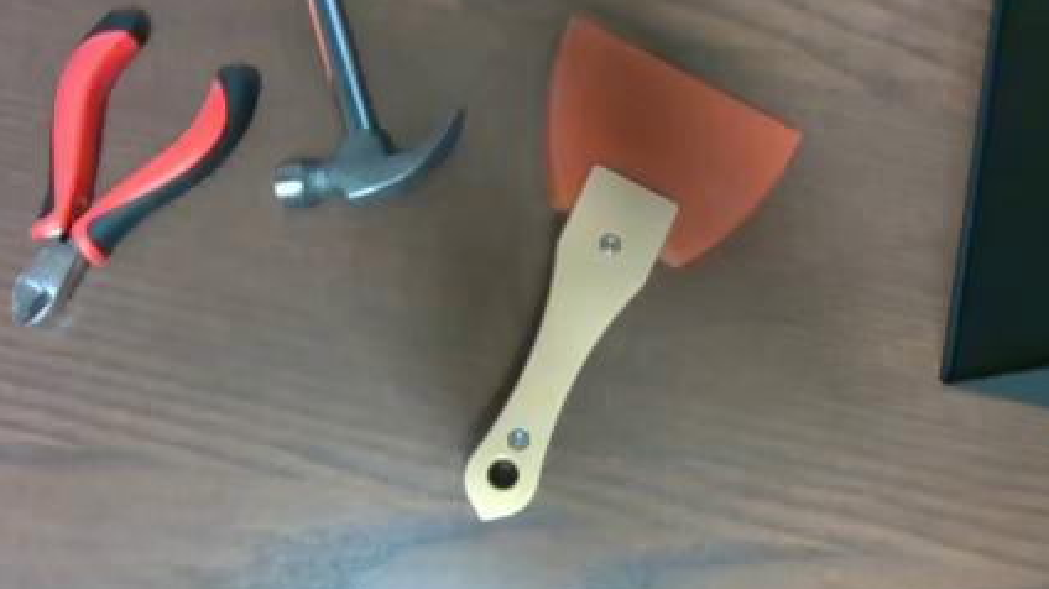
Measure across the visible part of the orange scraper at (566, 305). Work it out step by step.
Actual span ≈ 17.3 cm
Edges: (468, 493), (687, 75)
Span in the image = √((687 − 468)² + (493 − 75)²) = 472 px
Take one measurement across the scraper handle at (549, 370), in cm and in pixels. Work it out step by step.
Actual span ≈ 12.6 cm
Edges: (480, 515), (637, 187)
Span in the image = √((637 − 480)² + (515 − 187)²) = 364 px
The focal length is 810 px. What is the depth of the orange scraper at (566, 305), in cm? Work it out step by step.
Depth = focal length × actual span ÷ span in the image = 810 × 17.3 ÷ 472 = 29.7 cm
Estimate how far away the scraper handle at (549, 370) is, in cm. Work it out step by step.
Depth = focal length × actual span ÷ span in the image = 810 × 12.6 ÷ 364 = 28.0 cm
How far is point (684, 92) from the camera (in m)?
0.299
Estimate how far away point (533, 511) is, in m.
0.286
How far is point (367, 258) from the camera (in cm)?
28.4
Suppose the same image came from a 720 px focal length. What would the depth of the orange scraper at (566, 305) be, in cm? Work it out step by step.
Depth = focal length × actual span ÷ span in the image = 720 × 17.3 ÷ 472 = 26.4 cm
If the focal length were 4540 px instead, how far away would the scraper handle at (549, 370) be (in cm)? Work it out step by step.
Depth = focal length × actual span ÷ span in the image = 4540 × 12.6 ÷ 364 = 157.2 cm
